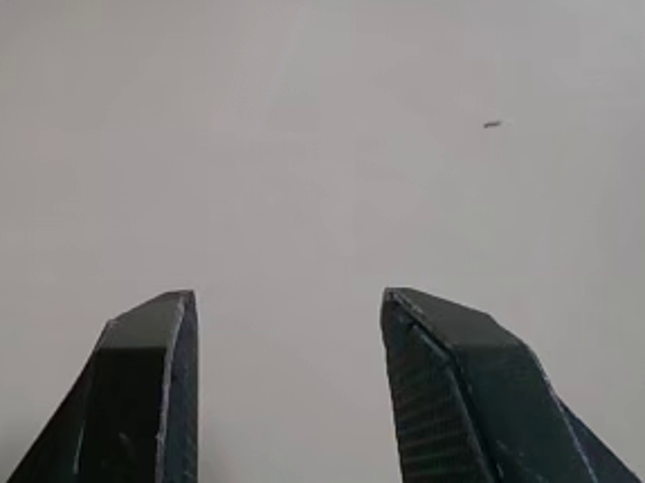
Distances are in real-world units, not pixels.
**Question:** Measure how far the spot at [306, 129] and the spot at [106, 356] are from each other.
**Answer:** About 105 mm, straight-line.

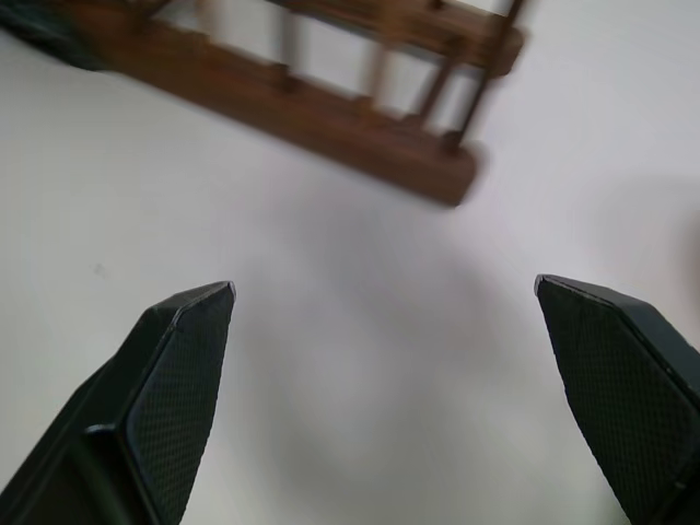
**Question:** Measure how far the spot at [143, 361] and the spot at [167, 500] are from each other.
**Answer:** About 22 mm, straight-line.

